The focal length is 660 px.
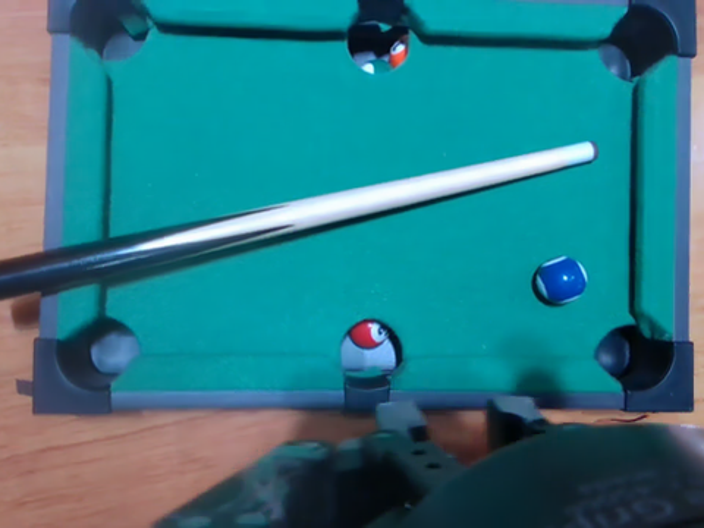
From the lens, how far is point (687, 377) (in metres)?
0.367

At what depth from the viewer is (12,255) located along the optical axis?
408 mm

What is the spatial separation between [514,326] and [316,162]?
0.474 feet

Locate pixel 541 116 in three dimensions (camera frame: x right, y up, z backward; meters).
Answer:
(0.108, 0.084, -0.381)

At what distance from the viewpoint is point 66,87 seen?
341 mm

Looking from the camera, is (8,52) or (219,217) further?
(8,52)

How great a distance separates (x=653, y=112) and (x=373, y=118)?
15.4 cm

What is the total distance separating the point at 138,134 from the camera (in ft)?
1.185

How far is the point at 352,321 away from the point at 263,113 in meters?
0.126

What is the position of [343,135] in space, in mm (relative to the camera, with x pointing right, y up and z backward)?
(-5, 72, -372)

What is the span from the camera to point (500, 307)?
376 mm

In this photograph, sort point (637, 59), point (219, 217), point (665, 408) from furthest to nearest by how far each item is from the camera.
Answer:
point (637, 59)
point (665, 408)
point (219, 217)

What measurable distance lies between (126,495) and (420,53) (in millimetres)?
317

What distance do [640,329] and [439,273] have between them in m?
0.120

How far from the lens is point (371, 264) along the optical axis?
371mm

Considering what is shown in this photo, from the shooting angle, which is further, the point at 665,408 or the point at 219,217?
the point at 665,408

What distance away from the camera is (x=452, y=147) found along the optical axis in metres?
0.377

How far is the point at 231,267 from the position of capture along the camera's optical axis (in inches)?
14.36

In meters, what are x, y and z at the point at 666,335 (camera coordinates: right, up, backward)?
(0.172, -0.039, -0.369)

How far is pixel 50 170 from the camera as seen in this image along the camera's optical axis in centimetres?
34.1

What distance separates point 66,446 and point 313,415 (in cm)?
15.2

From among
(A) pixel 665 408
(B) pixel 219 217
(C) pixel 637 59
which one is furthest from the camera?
(C) pixel 637 59

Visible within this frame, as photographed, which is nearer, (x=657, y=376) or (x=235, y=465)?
(x=657, y=376)
